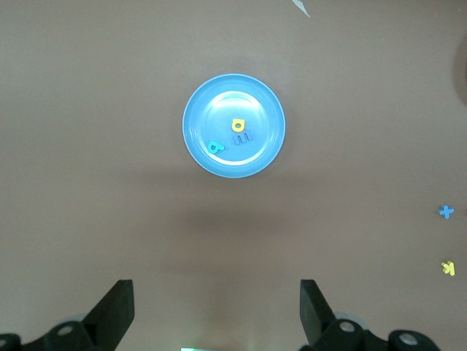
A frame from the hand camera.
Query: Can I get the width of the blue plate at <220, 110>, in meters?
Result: 0.198 meters
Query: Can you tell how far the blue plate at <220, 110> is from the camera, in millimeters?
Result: 554 millimeters
